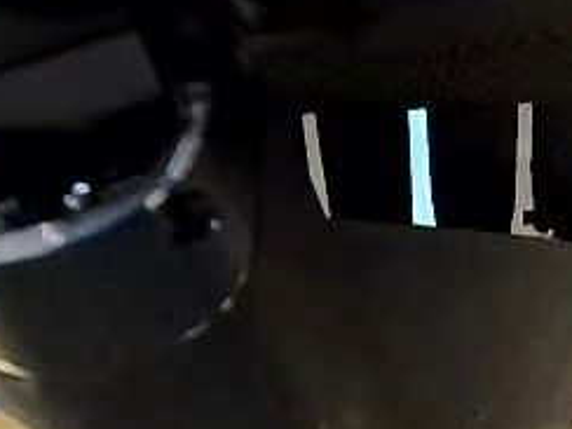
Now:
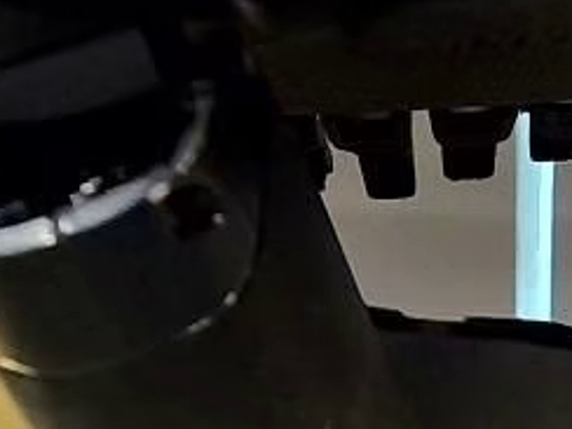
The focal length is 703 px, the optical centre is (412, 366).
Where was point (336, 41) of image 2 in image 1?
on the gripper
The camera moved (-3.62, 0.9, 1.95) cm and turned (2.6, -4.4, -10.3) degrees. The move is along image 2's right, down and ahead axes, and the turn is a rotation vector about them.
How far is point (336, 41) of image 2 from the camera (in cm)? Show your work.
In image 1: it moves with the camera, so can't triangulate
Depth ≈ 6.2 cm
